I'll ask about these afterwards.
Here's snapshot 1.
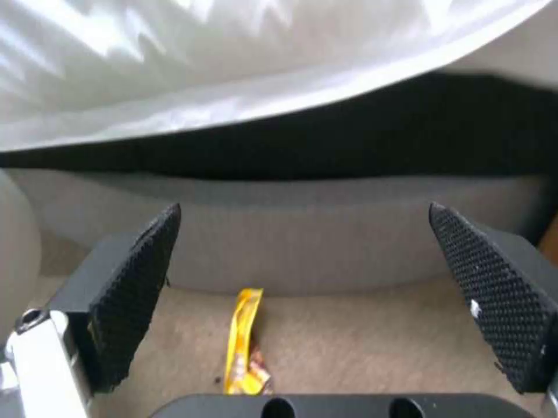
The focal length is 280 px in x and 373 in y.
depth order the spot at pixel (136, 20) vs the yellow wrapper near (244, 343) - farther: the yellow wrapper near (244, 343)
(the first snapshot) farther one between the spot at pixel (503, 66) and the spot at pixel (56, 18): the spot at pixel (503, 66)
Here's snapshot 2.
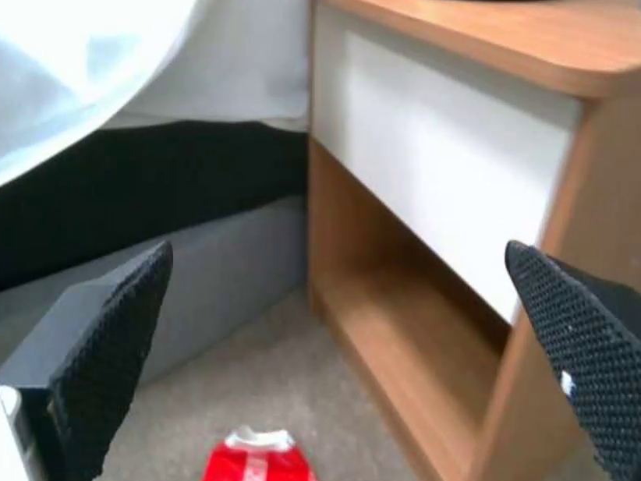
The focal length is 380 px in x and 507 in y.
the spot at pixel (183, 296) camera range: 62 cm
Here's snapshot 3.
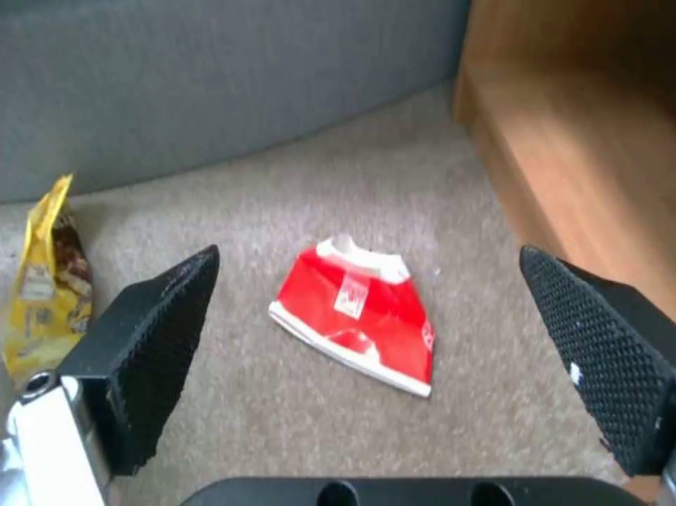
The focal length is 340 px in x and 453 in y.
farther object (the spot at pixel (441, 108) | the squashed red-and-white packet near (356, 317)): the spot at pixel (441, 108)
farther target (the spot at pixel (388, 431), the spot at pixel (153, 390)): the spot at pixel (388, 431)
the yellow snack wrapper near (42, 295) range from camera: 36 cm
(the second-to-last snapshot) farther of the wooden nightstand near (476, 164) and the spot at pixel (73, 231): the spot at pixel (73, 231)
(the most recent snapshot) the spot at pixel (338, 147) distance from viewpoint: 48 cm
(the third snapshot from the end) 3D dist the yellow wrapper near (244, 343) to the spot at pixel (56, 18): 41 cm
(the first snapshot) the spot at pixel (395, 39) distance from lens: 26 cm
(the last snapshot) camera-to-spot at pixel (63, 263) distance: 39 cm
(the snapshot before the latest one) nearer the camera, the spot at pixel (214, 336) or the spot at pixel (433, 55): the spot at pixel (433, 55)
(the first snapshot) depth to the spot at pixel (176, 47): 28 cm
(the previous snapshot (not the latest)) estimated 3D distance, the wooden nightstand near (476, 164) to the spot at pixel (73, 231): 50 cm
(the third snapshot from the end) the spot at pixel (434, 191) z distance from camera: 45 cm
